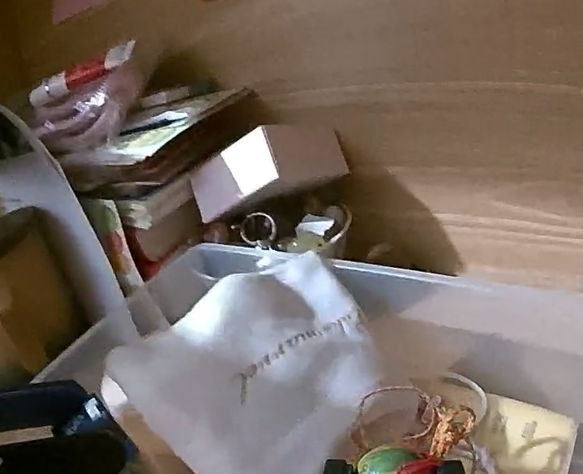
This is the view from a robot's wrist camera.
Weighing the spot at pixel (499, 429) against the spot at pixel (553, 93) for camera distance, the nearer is the spot at pixel (499, 429).
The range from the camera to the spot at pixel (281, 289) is 187 mm.
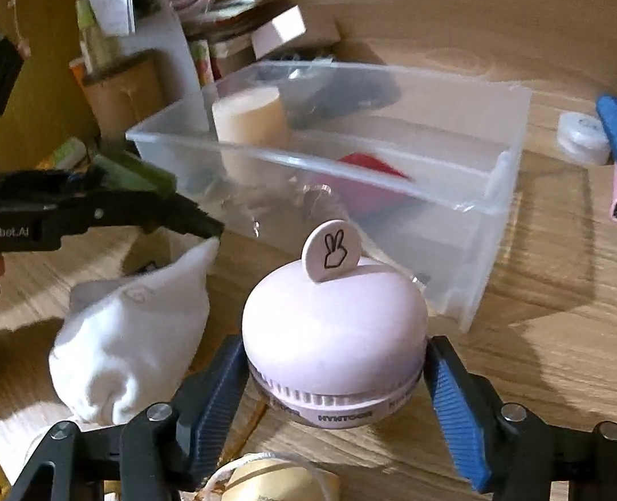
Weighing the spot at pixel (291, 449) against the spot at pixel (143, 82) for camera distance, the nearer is the spot at pixel (291, 449).
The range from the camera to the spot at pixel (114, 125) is 332 mm.
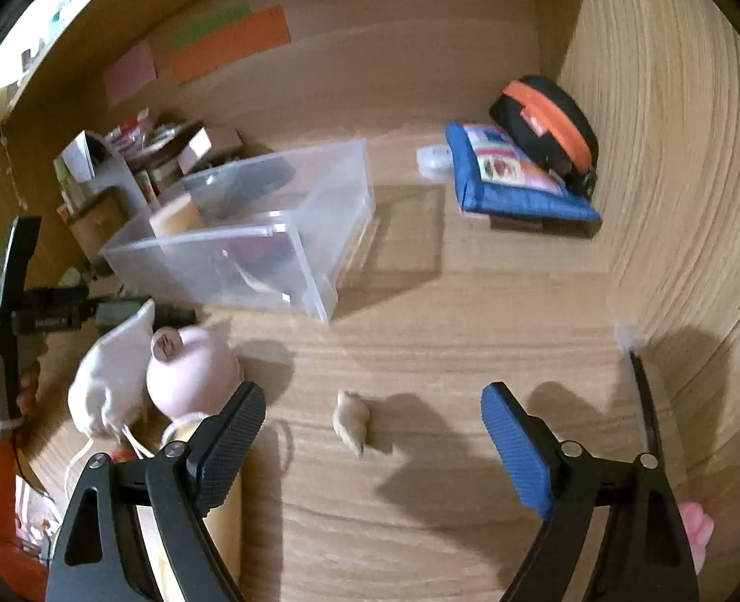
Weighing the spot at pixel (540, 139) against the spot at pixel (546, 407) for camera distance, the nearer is the spot at pixel (546, 407).
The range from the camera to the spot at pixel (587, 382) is 138 mm.
